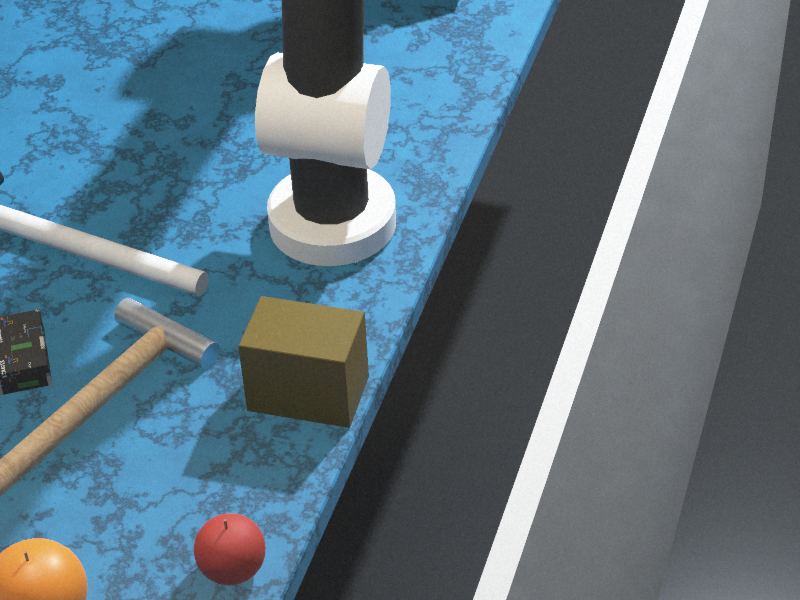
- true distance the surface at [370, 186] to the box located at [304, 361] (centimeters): 30
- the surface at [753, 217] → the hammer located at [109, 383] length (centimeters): 153
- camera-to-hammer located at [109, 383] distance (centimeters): 160
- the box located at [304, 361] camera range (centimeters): 153
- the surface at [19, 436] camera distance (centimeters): 158
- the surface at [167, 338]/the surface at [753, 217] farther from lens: surface at [753, 217]
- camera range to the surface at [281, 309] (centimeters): 157
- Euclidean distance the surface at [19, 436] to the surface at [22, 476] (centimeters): 6
